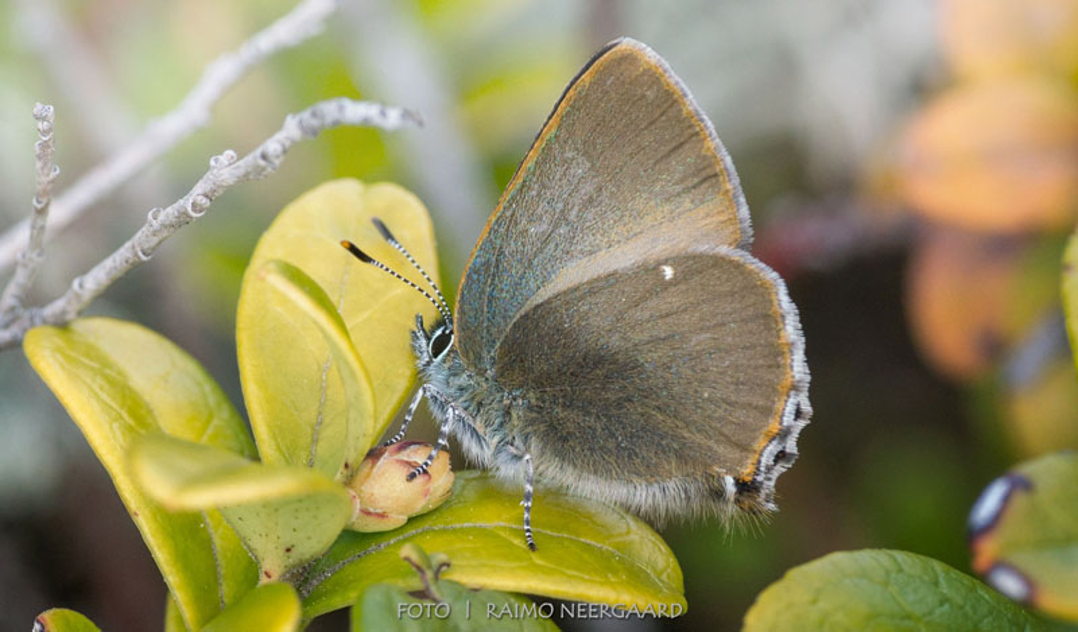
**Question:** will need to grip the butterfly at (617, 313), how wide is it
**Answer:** About 0.017 m.

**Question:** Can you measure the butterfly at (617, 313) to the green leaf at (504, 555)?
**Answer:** About 0.015 m.

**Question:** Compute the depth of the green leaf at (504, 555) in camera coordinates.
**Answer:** About 0.053 m.

